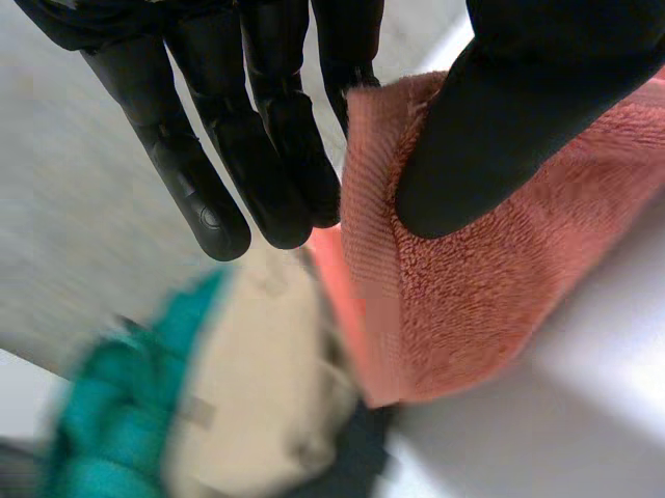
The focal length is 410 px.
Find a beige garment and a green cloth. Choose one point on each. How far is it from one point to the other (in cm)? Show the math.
Beige garment: pixel (271, 396), depth: about 23.6 cm
Green cloth: pixel (114, 422), depth: about 30.0 cm
Difference in the image plane: about 13.4 cm
Depth difference = 30.0 - 23.6 = 6.4 cm
Straight-line distance = sqrt(difference in the image plane^2 + depth difference^2) = sqrt(13.4^2 + 6.4^2) = 14.8 cm
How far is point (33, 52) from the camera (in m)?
0.533
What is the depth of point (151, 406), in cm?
32.6
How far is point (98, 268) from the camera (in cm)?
61.0
